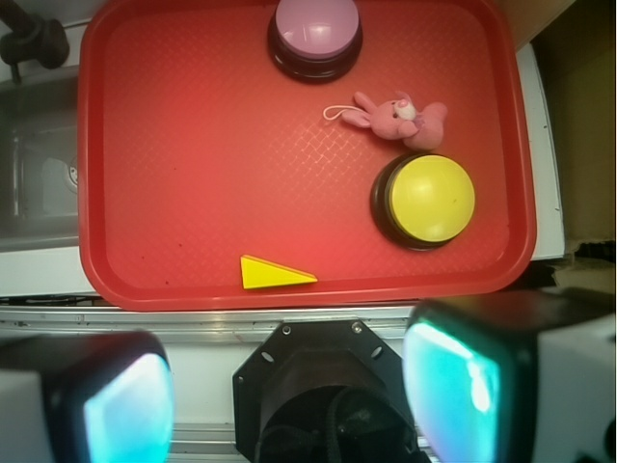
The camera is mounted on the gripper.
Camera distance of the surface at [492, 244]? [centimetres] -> 31.8 centimetres.
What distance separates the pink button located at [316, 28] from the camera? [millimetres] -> 291 millimetres.
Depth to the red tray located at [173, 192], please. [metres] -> 0.320 metres.
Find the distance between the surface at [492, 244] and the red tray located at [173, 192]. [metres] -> 0.330 metres.
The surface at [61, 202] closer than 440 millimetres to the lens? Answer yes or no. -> Yes.
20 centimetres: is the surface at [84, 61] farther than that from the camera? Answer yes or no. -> Yes.
